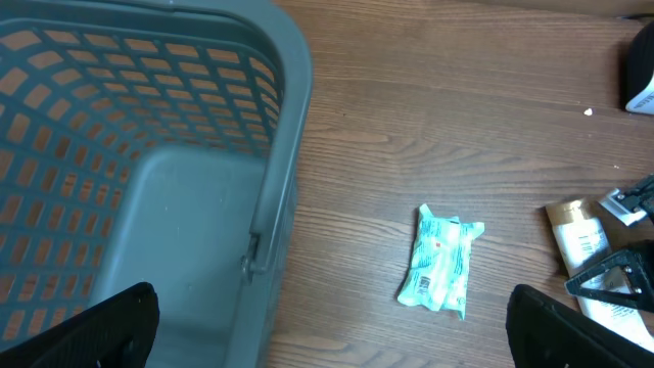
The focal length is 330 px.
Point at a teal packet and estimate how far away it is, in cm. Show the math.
Position in the image: (434, 287)
Edges: (430, 308), (452, 218)
Apparent span = sqrt((452 - 430)^2 + (308 - 218)^2) = 93 px
True span ≈ 11.3 cm
Distance = focal length * true span / apparent span = 330 * 11.3 / 93 = 40.1 cm
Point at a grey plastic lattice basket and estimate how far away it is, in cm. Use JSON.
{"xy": [155, 88], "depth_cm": 32.0}
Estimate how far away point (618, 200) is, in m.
0.36
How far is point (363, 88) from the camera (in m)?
0.50
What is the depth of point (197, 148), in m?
0.45
